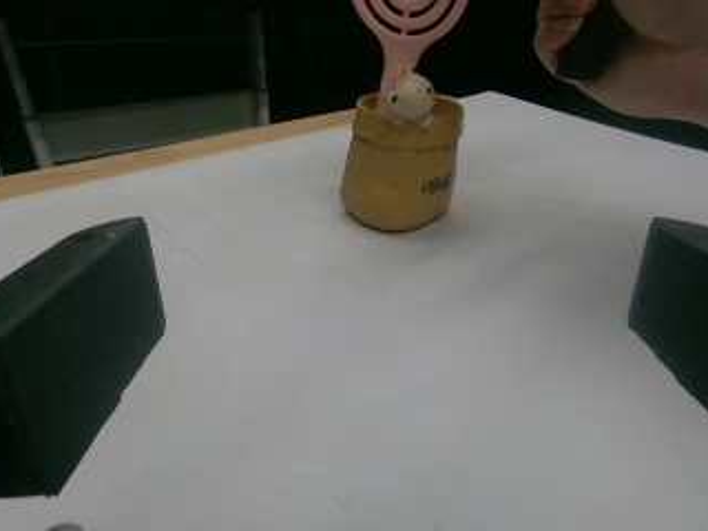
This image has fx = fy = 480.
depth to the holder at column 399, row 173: 12 in
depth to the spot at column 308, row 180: 16 in
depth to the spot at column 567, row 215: 15 in
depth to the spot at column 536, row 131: 22 in
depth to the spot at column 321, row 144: 19 in
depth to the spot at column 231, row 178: 16 in
